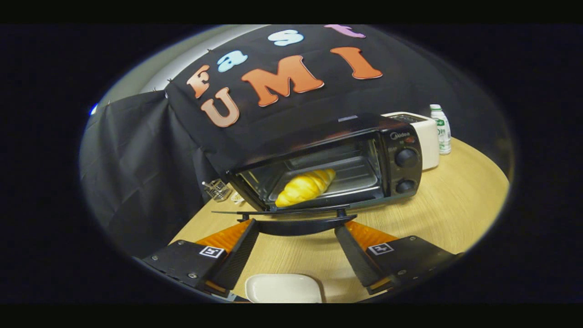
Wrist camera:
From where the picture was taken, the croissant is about 28.5 centimetres away.
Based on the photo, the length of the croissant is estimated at 13.5 centimetres.
